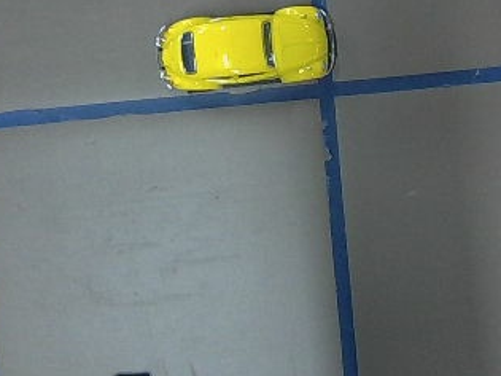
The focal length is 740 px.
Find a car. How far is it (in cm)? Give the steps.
Pixel: (283, 45)
Endpoints: (157, 58), (335, 40)
Size in the image = √((335 - 157)² + (58 - 40)²) = 179 px
Actual size ≈ 11.4 cm
Depth = focal length × actual size / size in the image = 740 × 11.4 / 179 = 47.1 cm
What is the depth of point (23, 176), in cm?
48.9
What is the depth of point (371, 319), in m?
0.50
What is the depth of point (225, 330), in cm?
49.8
